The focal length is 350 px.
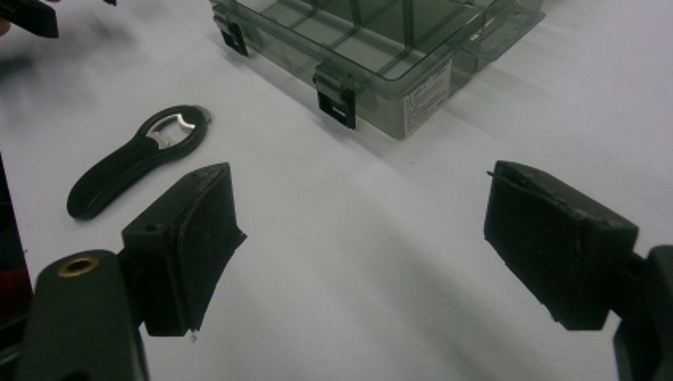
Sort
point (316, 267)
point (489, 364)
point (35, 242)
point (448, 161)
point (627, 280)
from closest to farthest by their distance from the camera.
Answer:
point (627, 280)
point (489, 364)
point (316, 267)
point (448, 161)
point (35, 242)

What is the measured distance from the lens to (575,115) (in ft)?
0.56

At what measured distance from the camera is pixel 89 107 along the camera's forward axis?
0.886 feet

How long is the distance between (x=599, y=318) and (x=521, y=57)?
6.78 inches

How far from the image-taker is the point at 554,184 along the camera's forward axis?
0.268 feet

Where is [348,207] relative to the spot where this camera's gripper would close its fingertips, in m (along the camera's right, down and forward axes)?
(-0.003, -0.001, 0.053)

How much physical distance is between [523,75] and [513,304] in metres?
0.13

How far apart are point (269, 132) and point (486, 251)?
13.5cm

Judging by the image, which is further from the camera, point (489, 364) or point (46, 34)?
point (46, 34)

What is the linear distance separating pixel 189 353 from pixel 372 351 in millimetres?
75

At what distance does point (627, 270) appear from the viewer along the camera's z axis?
0.222ft

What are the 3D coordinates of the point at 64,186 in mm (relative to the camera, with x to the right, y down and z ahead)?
(-177, -3, 223)

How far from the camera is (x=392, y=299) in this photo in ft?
0.44

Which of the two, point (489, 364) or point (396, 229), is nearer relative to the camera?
point (489, 364)

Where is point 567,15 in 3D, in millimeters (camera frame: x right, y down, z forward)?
(143, -108, 210)

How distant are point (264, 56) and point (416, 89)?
0.13 metres

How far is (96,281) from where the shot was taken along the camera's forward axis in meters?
0.06

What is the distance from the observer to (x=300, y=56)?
0.20 m

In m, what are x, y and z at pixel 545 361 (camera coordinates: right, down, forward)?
(0.071, 0.057, 0.115)

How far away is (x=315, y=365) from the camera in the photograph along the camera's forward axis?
5.00 inches

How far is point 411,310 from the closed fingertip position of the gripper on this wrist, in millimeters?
46

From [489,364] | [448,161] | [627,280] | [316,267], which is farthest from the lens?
[448,161]

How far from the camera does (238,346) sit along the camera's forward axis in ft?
0.45

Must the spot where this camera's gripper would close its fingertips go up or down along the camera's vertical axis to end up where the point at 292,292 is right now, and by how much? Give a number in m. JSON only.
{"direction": "down", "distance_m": 0.035}

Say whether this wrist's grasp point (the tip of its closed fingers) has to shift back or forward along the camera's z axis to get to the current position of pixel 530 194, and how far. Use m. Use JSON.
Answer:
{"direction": "back", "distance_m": 0.031}
